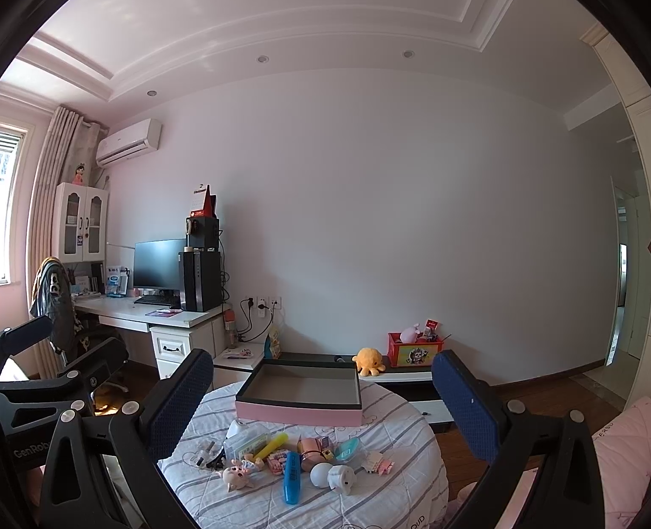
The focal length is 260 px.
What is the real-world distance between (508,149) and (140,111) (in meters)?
3.403

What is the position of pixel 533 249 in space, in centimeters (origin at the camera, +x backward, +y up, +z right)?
(-158.3, 14.6, 163.7)

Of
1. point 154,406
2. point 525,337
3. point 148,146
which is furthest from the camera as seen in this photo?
point 148,146

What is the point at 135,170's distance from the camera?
1.833 metres

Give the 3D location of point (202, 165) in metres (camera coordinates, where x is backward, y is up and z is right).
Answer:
(-1.770, 0.781, -0.940)

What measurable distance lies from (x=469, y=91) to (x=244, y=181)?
199.0cm

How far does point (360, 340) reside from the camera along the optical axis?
1.686 metres

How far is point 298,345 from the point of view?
1.717m

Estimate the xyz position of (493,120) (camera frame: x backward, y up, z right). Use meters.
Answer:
(-1.595, 1.214, 1.384)

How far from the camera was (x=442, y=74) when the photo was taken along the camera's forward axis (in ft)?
5.213

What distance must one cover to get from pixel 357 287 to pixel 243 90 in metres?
1.814

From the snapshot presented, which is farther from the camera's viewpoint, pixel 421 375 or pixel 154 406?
pixel 421 375

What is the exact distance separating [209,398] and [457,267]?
164.9 cm

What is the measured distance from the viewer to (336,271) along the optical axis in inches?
66.79

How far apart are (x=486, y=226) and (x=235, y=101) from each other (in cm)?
216.1

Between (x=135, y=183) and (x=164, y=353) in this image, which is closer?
(x=164, y=353)

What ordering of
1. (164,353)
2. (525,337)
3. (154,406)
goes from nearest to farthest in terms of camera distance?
(154,406), (164,353), (525,337)

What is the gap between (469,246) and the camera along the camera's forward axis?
163.1 cm

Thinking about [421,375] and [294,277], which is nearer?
[421,375]

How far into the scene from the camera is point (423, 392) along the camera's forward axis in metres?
1.316

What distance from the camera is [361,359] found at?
1412 mm

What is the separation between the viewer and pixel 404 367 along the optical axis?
1445mm

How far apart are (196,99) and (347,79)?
1305mm
